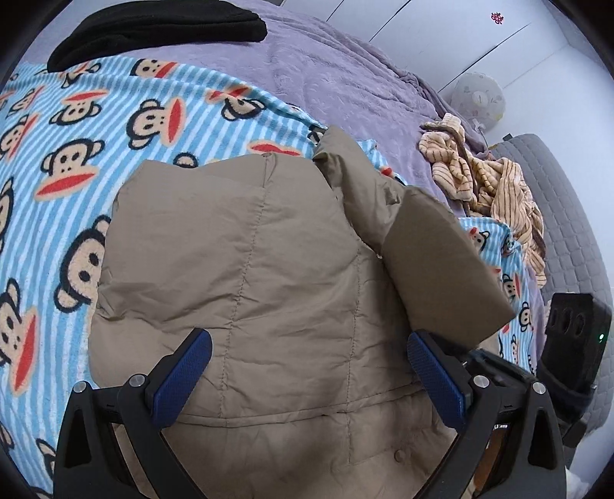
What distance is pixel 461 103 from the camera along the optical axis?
1.269 m

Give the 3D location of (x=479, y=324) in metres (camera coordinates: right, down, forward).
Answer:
(0.117, 0.043, 0.127)

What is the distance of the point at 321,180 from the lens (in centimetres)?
22.2

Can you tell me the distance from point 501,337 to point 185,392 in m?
0.631

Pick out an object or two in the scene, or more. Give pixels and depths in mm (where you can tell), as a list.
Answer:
- blue-striped monkey-print fleece blanket (77,153)
- khaki quilted puffer jacket (268,276): 158 mm
- black folded garment (153,27)
- crumpled tan striped garment (487,184): 520 mm
- lilac-quilted bed (338,77): 448 mm

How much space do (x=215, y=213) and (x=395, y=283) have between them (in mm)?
160

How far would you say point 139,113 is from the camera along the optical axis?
17.3 cm

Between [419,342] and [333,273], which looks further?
[333,273]

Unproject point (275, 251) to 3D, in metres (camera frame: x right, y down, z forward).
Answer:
(-0.023, -0.007, 0.164)

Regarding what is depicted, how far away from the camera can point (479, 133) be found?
101.2cm

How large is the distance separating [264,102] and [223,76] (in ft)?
0.233

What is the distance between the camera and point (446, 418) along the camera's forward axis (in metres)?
0.062

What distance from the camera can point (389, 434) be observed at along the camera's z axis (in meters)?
0.174

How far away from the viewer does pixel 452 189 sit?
18.66 inches

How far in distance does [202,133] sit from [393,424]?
1.173ft

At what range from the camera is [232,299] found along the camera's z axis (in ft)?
0.480

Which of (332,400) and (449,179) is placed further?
(449,179)

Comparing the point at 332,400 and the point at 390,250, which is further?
the point at 390,250
